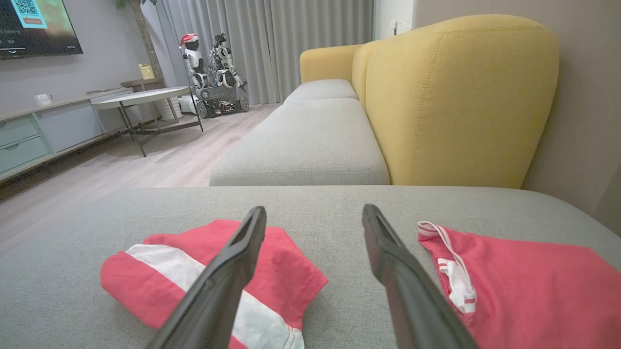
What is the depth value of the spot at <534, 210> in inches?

15.5 inches.

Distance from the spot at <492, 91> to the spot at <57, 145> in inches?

107.1 inches.

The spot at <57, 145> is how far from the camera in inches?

70.7 inches.

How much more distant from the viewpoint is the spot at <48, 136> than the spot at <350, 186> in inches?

47.9 inches.

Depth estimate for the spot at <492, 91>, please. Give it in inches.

18.9 inches.

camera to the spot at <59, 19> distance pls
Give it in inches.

77.6 inches.

